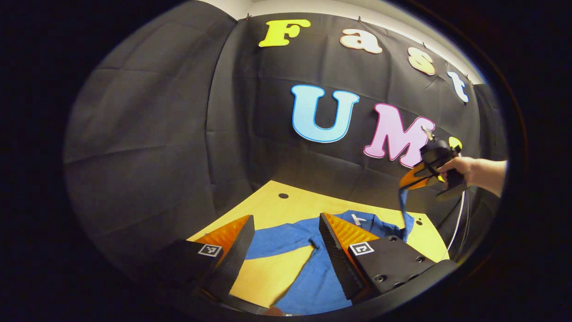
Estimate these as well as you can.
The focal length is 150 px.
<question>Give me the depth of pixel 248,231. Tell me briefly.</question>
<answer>The photo places pixel 248,231 at a depth of 4.7 inches.</answer>
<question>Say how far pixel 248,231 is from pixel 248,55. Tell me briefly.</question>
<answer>As the crow flies, pixel 248,231 to pixel 248,55 is 35.5 inches.</answer>
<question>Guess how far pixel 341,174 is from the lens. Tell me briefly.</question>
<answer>The z-distance from the camera to pixel 341,174 is 27.5 inches.</answer>
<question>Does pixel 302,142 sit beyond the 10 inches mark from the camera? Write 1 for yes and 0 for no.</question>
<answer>1</answer>
